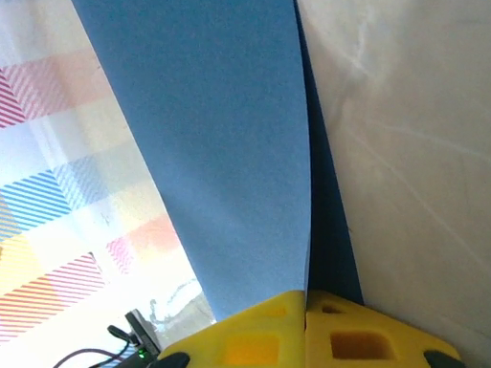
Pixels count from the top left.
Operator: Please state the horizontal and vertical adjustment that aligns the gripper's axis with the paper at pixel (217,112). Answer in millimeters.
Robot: Move the gripper 22 mm to the left and 44 mm up.
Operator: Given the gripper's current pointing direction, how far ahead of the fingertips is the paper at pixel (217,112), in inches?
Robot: Approximately 1 in.
